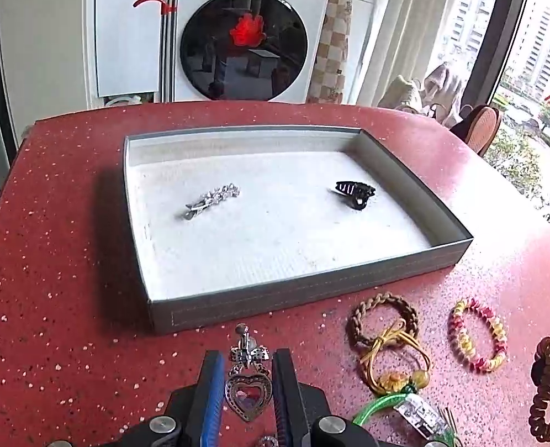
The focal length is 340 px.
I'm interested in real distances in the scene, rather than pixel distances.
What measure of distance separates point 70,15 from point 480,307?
3.420 feet

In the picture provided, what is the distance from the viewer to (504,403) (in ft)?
0.650

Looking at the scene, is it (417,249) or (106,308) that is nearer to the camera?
(106,308)

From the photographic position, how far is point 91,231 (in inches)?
10.27

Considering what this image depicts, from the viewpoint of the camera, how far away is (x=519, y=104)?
387.4 cm

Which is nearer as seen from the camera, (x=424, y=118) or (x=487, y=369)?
(x=487, y=369)

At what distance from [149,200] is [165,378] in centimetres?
17.0

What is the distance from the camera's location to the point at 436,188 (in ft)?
1.405

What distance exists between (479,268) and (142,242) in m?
0.332

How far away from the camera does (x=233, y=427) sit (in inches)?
6.45

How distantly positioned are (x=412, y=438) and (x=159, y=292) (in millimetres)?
198

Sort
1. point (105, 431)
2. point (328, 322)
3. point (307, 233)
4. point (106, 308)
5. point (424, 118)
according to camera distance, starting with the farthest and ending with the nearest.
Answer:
point (424, 118) > point (307, 233) > point (328, 322) > point (106, 308) > point (105, 431)

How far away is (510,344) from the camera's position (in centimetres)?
24.5

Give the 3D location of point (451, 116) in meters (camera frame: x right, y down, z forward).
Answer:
(0.573, -0.362, 0.969)

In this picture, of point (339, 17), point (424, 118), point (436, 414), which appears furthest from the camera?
point (339, 17)

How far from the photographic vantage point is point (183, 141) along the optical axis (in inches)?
13.54

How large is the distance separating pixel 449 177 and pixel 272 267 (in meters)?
0.356

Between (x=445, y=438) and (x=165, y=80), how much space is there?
1.151 m

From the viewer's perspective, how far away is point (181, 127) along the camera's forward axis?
42.5cm

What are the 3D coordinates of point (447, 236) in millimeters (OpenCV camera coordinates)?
(177, 9, 320)

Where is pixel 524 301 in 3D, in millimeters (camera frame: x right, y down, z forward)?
(276, 72, 294)

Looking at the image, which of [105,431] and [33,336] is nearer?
[105,431]

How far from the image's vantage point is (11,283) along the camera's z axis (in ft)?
0.671
